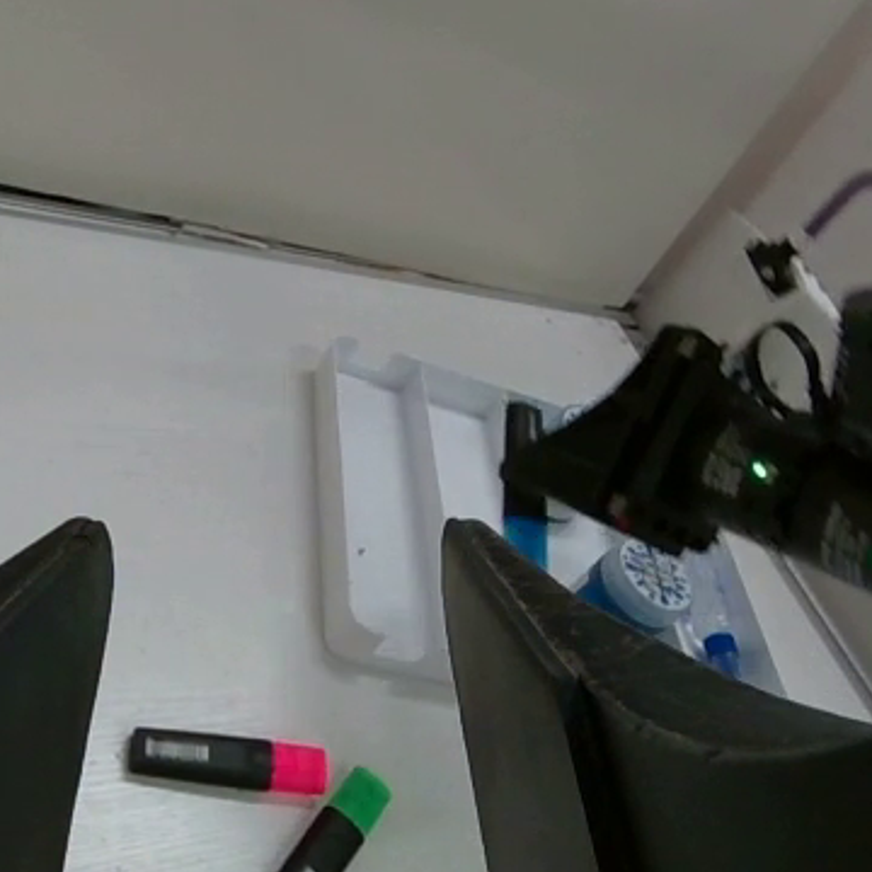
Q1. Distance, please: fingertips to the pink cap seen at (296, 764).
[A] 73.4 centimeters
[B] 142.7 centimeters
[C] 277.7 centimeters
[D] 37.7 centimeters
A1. D

